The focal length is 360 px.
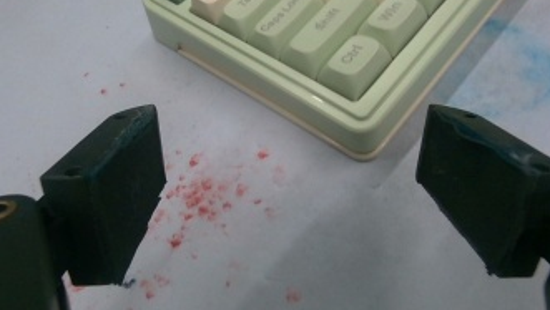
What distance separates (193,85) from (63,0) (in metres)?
0.16

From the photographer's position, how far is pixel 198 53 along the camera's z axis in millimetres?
178

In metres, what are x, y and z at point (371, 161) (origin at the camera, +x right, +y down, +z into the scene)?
(0.037, 0.002, 0.138)

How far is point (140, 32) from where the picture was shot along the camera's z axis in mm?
219

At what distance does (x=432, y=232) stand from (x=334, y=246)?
0.03 meters

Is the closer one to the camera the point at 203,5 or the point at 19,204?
the point at 19,204

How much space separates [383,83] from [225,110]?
7.6 centimetres

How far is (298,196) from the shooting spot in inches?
5.51

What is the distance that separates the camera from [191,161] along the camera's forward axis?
0.531 ft

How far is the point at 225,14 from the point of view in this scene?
152mm

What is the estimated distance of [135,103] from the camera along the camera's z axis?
190 millimetres

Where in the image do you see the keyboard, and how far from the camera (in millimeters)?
(319, 27), 137 millimeters

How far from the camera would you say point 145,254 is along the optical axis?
146 millimetres

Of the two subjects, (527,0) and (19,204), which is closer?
(19,204)

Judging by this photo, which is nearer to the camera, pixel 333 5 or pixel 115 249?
pixel 115 249

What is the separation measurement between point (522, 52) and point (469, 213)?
9.4cm

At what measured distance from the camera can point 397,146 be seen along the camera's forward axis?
5.43 inches

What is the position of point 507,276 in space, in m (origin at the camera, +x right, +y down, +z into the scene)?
(0.051, 0.027, 0.079)
